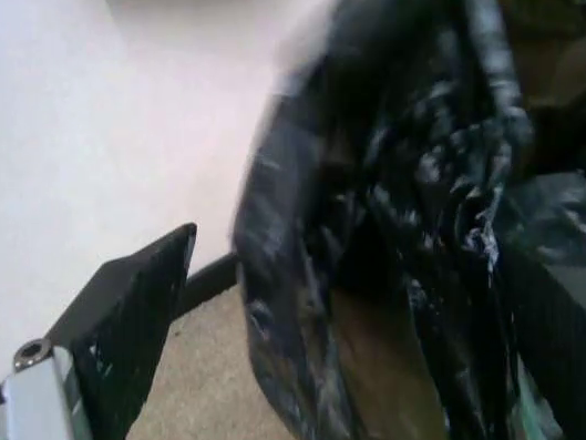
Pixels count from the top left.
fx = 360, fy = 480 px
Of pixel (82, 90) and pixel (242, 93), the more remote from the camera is pixel (242, 93).
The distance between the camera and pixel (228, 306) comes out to 64.6cm.
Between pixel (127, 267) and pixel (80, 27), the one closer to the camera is pixel (127, 267).
